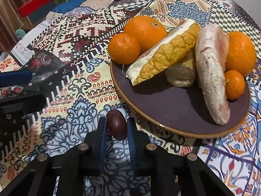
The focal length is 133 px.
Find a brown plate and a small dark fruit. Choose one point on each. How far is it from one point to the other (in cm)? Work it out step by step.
Brown plate: at (173, 106), depth ~ 12.7 cm
Small dark fruit: at (116, 124), depth ~ 11.5 cm
Difference in the image plane ~ 6.0 cm
Depth difference = 12.7 - 11.5 = 1.2 cm
Straight-line distance = sqrt(difference in the image plane**2 + depth difference**2) = sqrt(6.0**2 + 1.2**2) = 6.1 cm
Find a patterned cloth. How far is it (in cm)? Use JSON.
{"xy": [80, 84], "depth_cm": 16.7}
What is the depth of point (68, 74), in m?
0.176
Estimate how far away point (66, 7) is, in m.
0.758
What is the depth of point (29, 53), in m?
0.260
